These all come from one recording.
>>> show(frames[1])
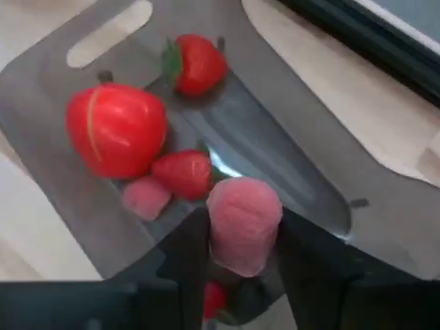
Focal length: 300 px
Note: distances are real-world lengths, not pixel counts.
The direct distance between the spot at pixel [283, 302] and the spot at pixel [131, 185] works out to 12.8 centimeters.
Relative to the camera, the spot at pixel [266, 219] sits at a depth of 9.2 centimeters.
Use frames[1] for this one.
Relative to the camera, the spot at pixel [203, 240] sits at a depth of 8.8 centimeters.
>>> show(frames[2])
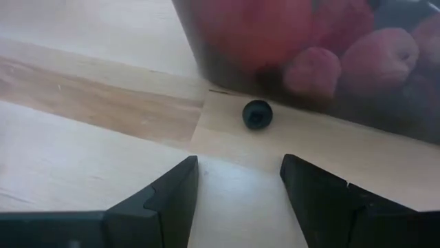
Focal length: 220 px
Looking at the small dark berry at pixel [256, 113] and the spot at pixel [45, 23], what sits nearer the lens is the small dark berry at pixel [256, 113].
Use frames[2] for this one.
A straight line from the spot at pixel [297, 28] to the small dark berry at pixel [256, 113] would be 4.9 centimeters long.
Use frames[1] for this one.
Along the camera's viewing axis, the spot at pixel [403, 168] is 22.0 centimeters out.
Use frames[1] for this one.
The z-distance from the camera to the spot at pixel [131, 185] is 19.2 centimeters.
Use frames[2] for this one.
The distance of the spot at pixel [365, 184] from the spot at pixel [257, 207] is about 5.0 centimeters.
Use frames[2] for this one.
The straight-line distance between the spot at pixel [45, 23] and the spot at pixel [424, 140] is 23.0 centimeters.
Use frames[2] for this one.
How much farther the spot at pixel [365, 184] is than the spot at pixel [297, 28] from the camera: 3.5 centimeters.
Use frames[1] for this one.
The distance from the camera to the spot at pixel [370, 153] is 21.9 centimeters.
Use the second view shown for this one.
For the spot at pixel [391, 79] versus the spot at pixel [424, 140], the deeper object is the spot at pixel [424, 140].
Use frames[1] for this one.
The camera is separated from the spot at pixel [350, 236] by 20.8 centimeters.
